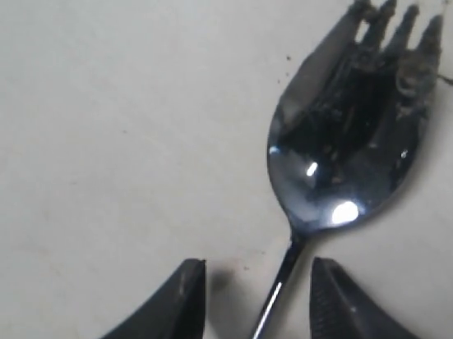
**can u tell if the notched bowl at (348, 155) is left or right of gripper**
right

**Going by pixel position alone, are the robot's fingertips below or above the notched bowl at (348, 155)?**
below

